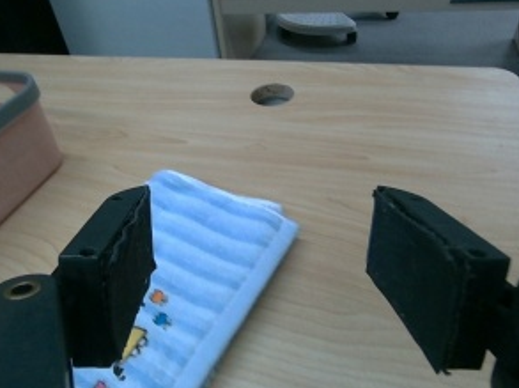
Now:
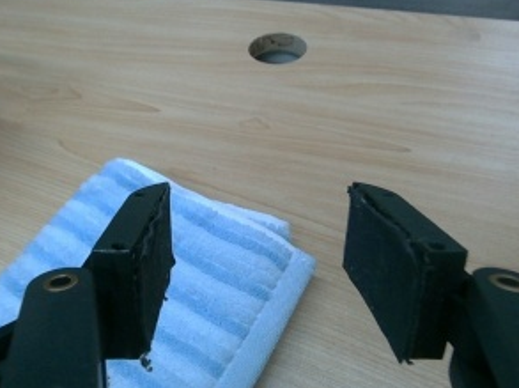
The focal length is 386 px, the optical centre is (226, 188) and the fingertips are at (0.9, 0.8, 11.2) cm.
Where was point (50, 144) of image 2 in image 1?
[108, 168]
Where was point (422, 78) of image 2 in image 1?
[379, 110]
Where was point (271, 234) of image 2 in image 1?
[269, 210]
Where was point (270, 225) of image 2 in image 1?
[268, 205]
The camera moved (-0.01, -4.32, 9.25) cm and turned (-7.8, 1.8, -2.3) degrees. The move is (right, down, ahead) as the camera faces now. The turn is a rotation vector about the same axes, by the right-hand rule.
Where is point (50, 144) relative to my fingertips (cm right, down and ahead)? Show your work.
Same point in image 1: (108, 168)
Lens distortion: small
Corrected for the turn = (108, 168) rotated by (7.8, -1.8, 2.3) degrees = (94, 109)
Parallax in x = 94 − 50 = 44 px
Pixels from centre = 94 − 226 = -132 px
Depth = (focal length × move right − pixels from centre × move ahead) / parallax = (386 × (-0.01) − (-132) × 9.25) / 44 = (-3.86 − (-1221)) / 44 = 1217.14 / 44 = 27.7 cm
Right of the camera = (x − centre x) × depth / focal length = (50 − 226) × 27.7 / 386 = -12.6 cm
Down from the camera = (y − centre y) × depth / focal length = (144 − 188) × 27.7 / 386 = -3.2 cm
From the fingertips = (right, down, depth) − fingertips = (-12.6, -3.2, 27.7) − (0.9, 0.8, 11.2) = (-13.5, -4.0, 16.5) cm
Between the fingers? no
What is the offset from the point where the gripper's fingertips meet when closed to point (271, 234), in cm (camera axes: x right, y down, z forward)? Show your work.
Same point in image 1: (269, 210)
Lens distortion: small
Corrected for the turn = (269, 210) rotated by (7.8, -1.8, 2.3) degrees = (257, 159)
Parallax in y = 159 − 234 = -75 px
Pixels from centre = 159 − 188 = -29 px
Depth = (focal length × move down − pixels from centre × move ahead) / parallax = (386 × (-4.32) − (-29) × 9.25) / (-75) = (-1667.52 − (-268.25)) / (-75) = -1399.27 / (-75) = 18.7 cm
Right of the camera = (x − centre x) × depth / focal length = (271 − 226) × 18.7 / 386 = 2.2 cm
Down from the camera = (y − centre y) × depth / focal length = (234 − 188) × 18.7 / 386 = 2.2 cm
From the fingertips = (right, down, depth) − fingertips = (2.2, 2.2, 18.7) − (0.9, 0.8, 11.2) = (1.3, 1.4, 7.5) cm
Between the fingers? no
